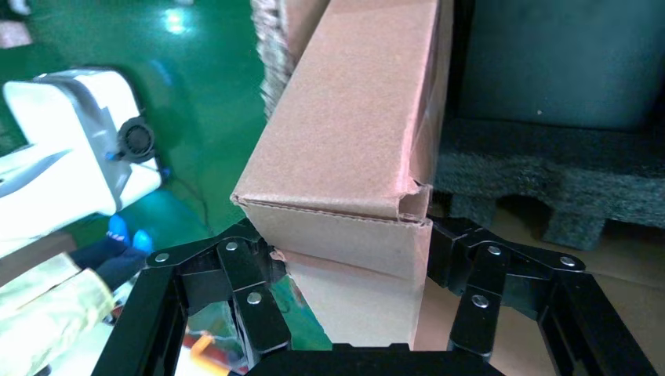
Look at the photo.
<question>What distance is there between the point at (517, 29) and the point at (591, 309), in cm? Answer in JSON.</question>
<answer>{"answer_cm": 30.4}</answer>
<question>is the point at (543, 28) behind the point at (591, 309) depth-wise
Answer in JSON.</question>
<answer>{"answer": true}</answer>
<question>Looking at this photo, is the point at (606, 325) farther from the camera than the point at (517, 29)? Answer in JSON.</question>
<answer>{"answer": false}</answer>
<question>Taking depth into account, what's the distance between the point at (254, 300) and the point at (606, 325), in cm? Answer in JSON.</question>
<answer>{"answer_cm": 9.2}</answer>
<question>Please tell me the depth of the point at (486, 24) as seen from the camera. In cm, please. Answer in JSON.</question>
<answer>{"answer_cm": 32.2}</answer>
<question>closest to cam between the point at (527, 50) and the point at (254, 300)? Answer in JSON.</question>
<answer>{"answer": "point at (254, 300)"}</answer>
